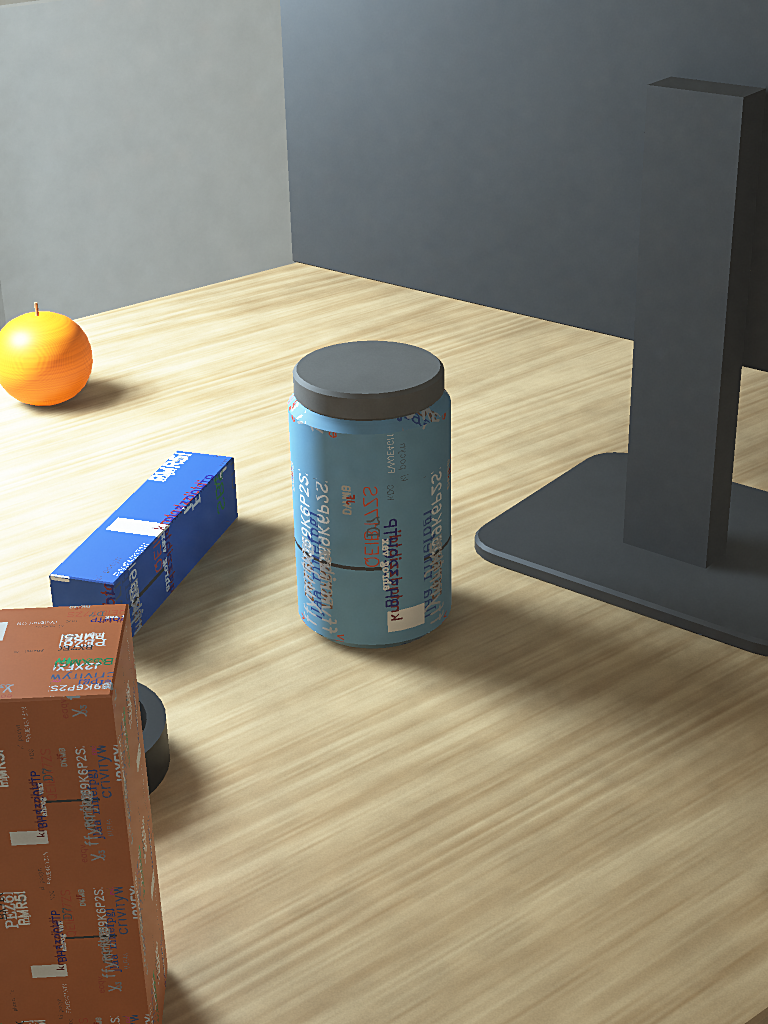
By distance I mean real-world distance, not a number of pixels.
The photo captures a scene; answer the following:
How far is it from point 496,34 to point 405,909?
500 millimetres

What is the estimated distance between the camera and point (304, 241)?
3.472 feet

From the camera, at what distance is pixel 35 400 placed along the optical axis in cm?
116.1

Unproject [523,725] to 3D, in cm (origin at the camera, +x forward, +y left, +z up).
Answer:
(79.9, -7.0, -10.7)

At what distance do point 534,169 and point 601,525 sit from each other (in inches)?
8.56

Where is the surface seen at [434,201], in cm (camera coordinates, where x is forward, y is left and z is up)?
(97.8, -3.1, 19.1)

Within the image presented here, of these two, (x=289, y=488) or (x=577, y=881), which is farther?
(x=289, y=488)

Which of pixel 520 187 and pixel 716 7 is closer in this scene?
pixel 716 7

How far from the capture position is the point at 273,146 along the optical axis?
283.9cm

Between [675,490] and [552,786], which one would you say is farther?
[675,490]

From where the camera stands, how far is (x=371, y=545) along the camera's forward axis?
832 millimetres

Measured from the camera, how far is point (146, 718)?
77.6cm

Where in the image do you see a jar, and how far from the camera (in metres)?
(371, 492), 0.818 metres

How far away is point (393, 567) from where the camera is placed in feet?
2.75

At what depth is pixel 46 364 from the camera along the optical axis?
114.4 cm

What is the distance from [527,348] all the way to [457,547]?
0.34 m

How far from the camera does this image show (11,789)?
53.3 centimetres

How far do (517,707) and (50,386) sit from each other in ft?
1.63
